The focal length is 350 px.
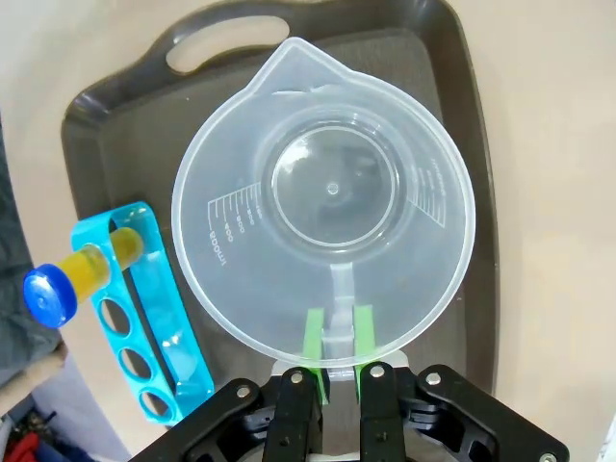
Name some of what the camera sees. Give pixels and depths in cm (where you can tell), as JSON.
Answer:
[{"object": "dark tray", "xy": [134, 105], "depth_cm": 22.7}, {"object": "clear beaker", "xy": [327, 193]}, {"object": "blue rack", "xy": [160, 337]}]

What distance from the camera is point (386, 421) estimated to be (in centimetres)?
8.2

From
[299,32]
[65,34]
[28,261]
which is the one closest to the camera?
[299,32]

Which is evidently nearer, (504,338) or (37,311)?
(37,311)

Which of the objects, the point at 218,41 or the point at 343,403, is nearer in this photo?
the point at 218,41

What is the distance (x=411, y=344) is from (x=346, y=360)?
15.8 cm

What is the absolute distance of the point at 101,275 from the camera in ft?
0.614

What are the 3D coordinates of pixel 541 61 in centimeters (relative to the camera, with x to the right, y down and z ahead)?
(16.3, -12.4, 18.5)

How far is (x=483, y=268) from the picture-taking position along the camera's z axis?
207mm

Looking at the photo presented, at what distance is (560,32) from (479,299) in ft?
0.683

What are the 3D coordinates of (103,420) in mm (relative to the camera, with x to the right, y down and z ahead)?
(-1271, 1127, 1671)

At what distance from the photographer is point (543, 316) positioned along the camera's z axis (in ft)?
0.766

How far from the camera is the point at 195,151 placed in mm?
96

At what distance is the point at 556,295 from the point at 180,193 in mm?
274

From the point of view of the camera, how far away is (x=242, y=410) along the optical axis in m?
0.093

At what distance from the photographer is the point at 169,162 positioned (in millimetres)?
235

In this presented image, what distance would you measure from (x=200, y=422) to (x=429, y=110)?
20.8cm

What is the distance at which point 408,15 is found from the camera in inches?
7.14
